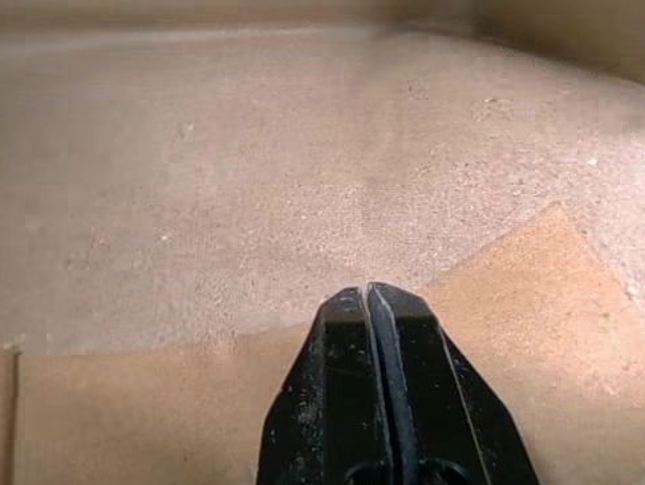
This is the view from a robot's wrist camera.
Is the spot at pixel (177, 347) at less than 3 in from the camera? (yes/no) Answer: no
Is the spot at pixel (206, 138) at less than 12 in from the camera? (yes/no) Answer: yes
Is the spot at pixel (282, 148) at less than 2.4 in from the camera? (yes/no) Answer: no
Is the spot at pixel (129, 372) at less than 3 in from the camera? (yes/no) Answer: no
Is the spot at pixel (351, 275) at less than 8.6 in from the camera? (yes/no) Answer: yes
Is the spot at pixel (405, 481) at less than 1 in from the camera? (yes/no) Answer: no
